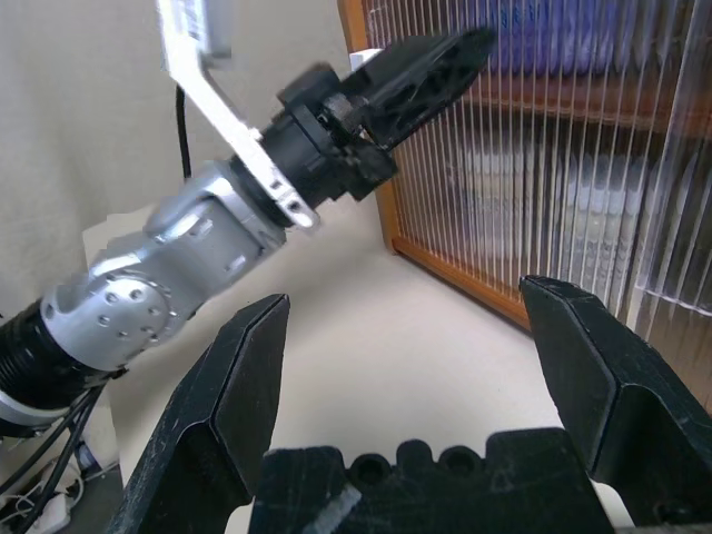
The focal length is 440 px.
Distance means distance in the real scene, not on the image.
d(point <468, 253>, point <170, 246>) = 20.4 cm
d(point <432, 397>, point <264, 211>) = 15.4 cm
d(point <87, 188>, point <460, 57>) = 74.5 cm
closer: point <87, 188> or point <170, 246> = point <170, 246>
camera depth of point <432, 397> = 26.7 cm
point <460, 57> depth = 17.9 cm
